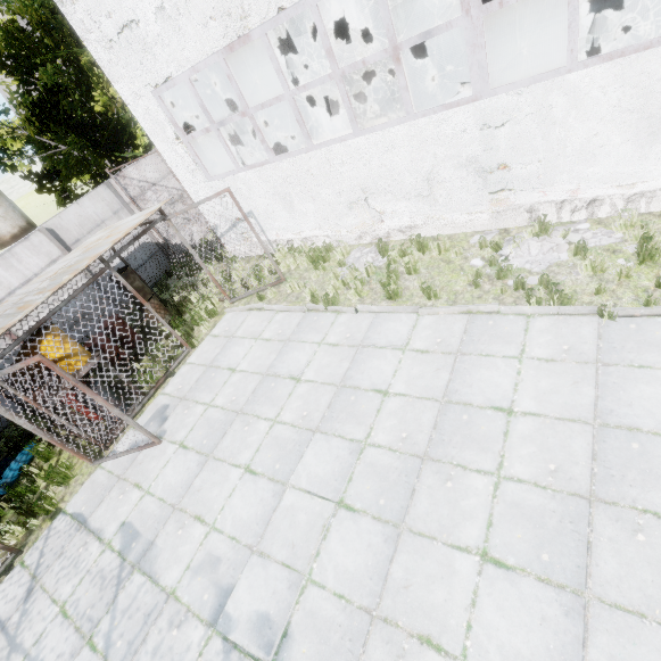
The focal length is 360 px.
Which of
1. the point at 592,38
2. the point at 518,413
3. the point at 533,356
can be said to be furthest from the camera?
the point at 592,38

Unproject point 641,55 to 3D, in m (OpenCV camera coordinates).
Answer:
(4.63, -4.09, 5.43)

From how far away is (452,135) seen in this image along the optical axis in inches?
291

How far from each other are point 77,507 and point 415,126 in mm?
10435

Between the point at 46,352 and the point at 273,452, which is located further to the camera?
the point at 46,352

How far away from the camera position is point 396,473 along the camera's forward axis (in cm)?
519

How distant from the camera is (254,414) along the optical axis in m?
7.30

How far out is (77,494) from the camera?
7.79 meters

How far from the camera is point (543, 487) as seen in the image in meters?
4.29

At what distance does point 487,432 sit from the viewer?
16.6ft

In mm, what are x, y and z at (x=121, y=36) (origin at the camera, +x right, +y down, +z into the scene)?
(-4995, -7004, 9128)

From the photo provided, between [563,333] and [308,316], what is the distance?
17.6 feet

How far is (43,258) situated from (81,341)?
289 centimetres

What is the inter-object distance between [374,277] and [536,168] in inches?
156

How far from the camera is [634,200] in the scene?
6762mm

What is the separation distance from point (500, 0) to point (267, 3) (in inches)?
167

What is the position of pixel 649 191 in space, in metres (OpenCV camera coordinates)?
(5.82, -2.52, 6.56)

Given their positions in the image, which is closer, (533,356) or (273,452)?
(533,356)

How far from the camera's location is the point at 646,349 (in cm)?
496

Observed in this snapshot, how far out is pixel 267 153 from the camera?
31.9ft

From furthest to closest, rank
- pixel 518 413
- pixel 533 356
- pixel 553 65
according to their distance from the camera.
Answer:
pixel 553 65 > pixel 533 356 > pixel 518 413

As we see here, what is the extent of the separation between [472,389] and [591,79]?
534 centimetres

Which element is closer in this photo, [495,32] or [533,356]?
[533,356]
